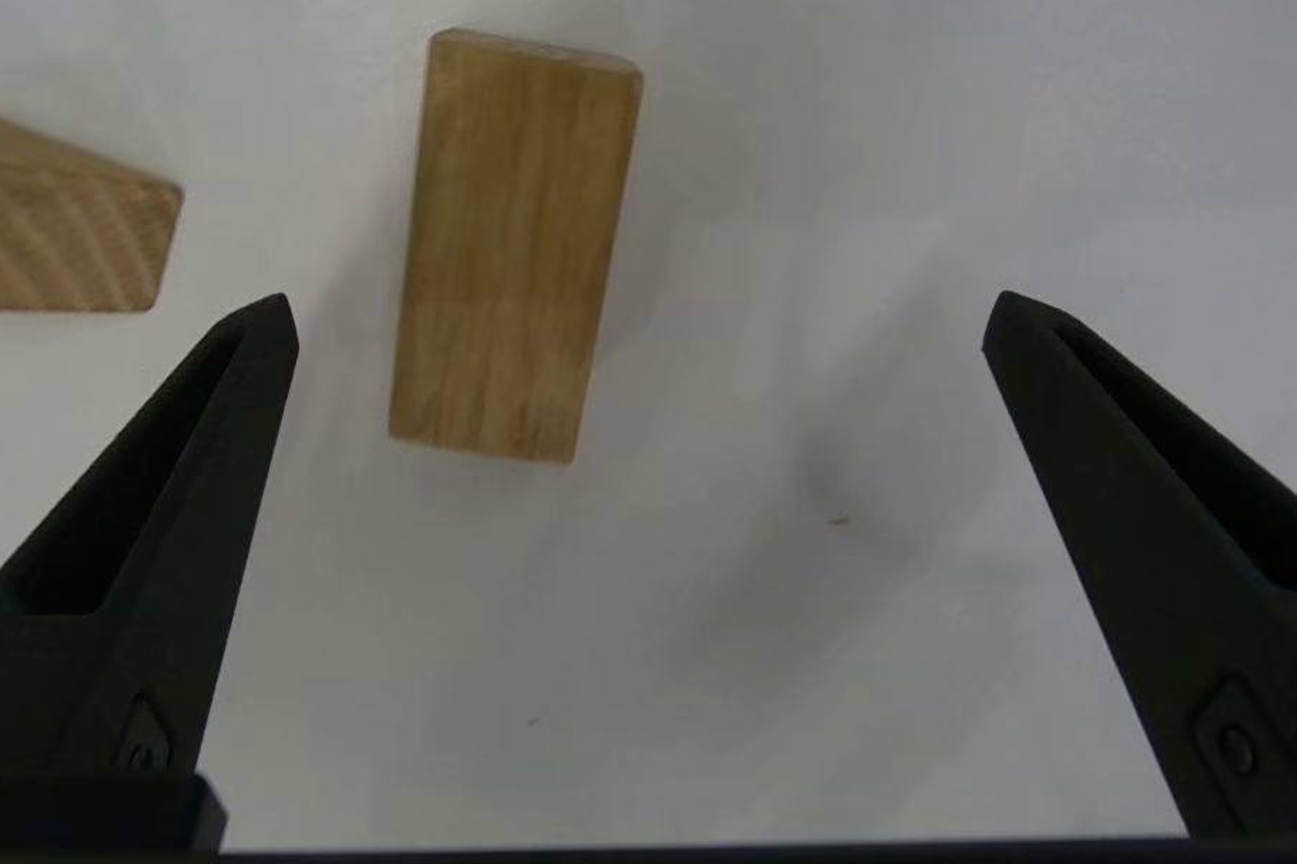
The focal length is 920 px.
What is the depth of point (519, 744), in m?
0.202
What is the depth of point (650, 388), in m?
0.170
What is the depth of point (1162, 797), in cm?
21.0
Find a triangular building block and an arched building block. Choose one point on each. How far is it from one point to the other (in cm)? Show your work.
Triangular building block: at (17, 201), depth: about 13.8 cm
Arched building block: at (516, 245), depth: about 13.0 cm
Gap in the image plane: about 7.6 cm
Depth gap = 13.8 - 13.0 = 0.8 cm
Straight-line distance = sqrt(gap in the image plane^2 + depth gap^2) = sqrt(7.6^2 + 0.8^2) = 7.6 cm
